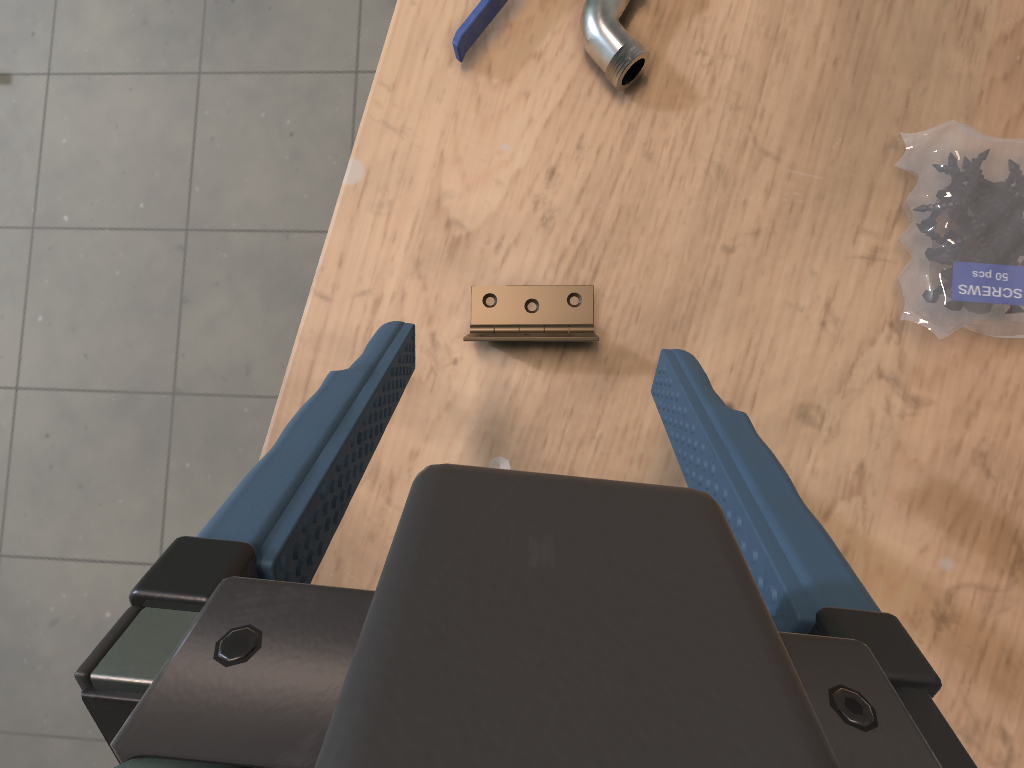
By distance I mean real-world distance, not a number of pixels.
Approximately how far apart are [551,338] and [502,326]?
33mm

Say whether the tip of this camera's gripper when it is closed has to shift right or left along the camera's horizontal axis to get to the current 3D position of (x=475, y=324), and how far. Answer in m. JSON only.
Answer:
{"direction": "left", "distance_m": 0.027}

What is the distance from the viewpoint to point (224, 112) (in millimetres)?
1230

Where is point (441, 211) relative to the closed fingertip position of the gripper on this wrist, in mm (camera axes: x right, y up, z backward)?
(-46, 84, -99)

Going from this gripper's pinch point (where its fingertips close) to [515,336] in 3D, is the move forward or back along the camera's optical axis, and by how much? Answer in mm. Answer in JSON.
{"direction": "forward", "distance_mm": 68}

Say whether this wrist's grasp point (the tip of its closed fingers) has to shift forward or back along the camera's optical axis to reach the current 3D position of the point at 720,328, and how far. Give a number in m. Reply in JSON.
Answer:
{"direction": "forward", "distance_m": 0.086}

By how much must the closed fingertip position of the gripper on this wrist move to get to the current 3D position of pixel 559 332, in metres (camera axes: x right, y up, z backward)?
(0.016, 0.017, -0.085)

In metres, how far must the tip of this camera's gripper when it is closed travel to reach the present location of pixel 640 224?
0.13

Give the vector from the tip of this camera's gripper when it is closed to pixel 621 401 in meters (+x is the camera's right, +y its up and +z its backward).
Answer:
(0.048, -0.018, -0.087)

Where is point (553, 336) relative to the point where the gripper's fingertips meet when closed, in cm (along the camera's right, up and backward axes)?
(1.2, 1.4, -6.7)

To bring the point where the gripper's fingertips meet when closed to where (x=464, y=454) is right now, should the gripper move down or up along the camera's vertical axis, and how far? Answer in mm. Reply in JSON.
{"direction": "down", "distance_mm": 45}

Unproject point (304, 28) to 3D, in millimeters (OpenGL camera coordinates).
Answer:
(-513, 879, -1232)

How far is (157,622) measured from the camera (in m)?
0.07

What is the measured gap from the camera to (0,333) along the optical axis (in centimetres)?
122.6

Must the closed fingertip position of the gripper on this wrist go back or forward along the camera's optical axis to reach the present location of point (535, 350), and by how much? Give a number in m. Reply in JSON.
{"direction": "forward", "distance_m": 0.091}

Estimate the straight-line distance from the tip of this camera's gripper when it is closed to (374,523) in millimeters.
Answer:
145

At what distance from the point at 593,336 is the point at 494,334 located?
4.9cm

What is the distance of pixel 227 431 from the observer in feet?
3.85

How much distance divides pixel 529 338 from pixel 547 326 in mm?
24

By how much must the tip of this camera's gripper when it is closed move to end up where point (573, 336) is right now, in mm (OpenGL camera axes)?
(21, 14, -66)
